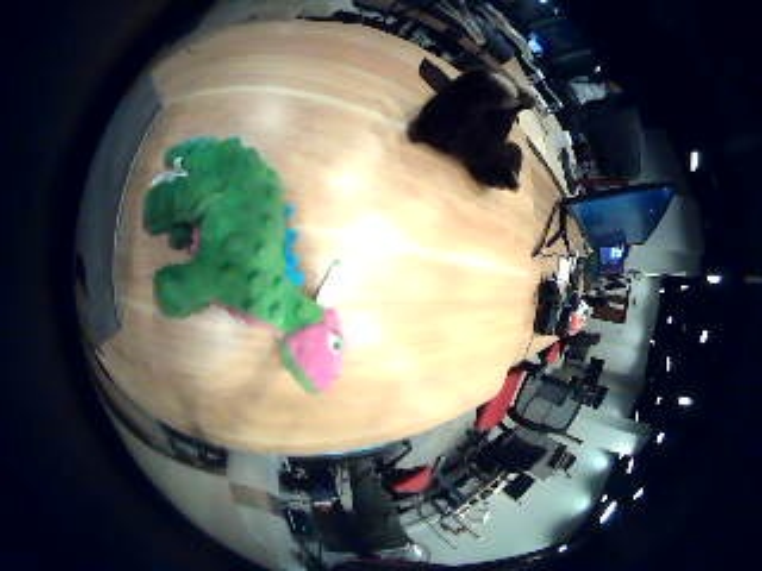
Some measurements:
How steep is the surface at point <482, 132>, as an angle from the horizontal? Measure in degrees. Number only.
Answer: 75
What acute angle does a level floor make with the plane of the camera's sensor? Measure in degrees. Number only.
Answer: 24
